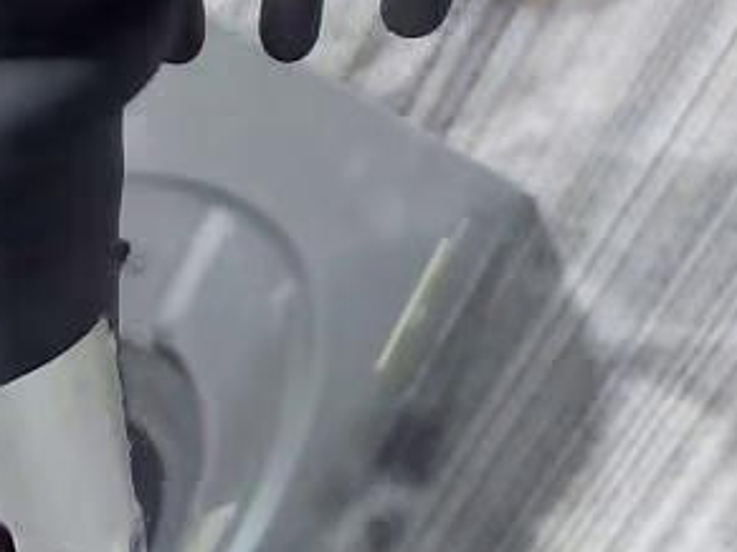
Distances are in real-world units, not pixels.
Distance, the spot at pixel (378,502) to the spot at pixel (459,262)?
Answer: about 22.1 centimeters
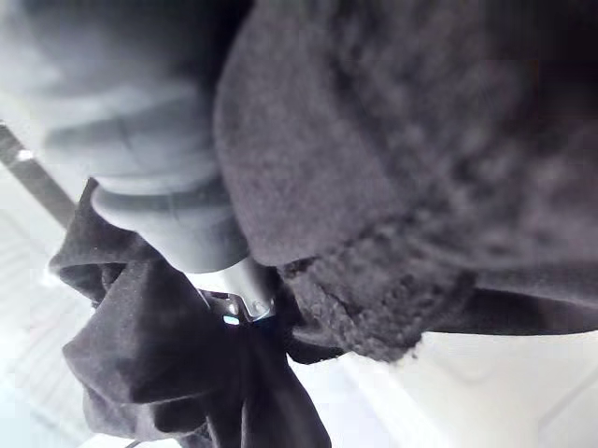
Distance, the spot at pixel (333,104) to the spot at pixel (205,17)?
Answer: about 1.9 centimeters
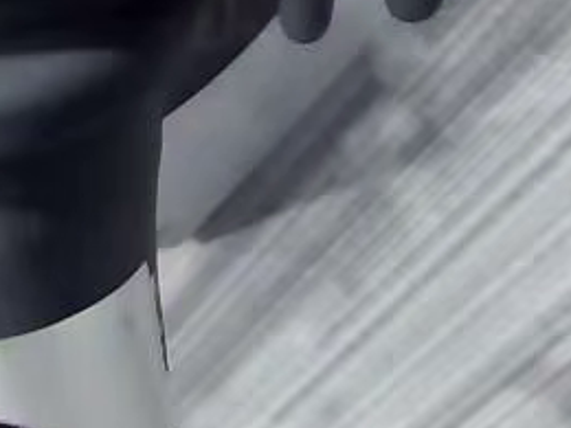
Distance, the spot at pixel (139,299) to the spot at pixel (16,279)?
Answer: about 1.3 centimeters
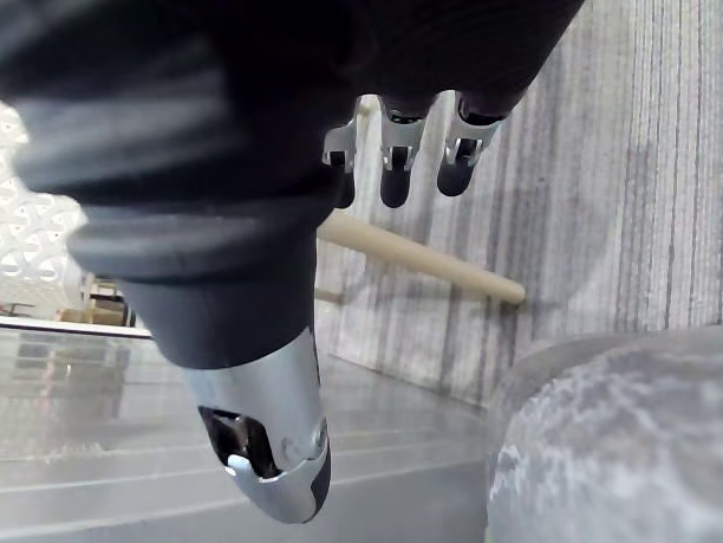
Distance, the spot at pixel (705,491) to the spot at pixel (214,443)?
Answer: about 15.9 centimeters
